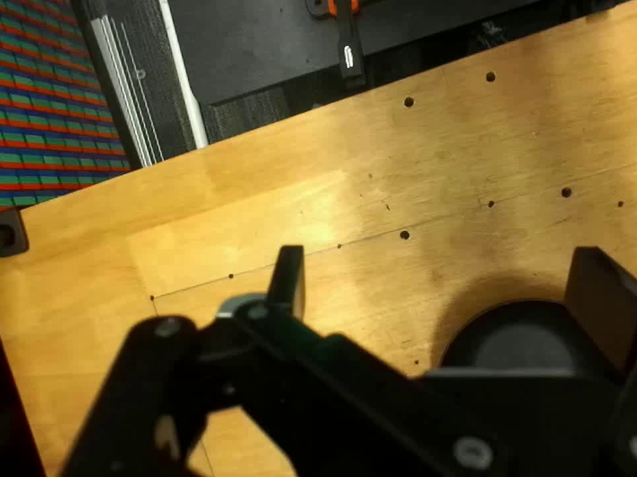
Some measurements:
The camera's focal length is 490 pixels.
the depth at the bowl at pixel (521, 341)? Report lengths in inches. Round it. Looks like 18 inches.
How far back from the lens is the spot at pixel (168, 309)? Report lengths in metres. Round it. 0.59 metres.
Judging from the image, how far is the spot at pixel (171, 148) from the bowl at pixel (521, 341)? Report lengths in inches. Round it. ~43 inches
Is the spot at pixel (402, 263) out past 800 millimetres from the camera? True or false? false
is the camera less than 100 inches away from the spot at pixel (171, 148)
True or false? true
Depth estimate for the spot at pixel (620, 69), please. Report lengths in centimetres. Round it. About 44 centimetres from the camera.
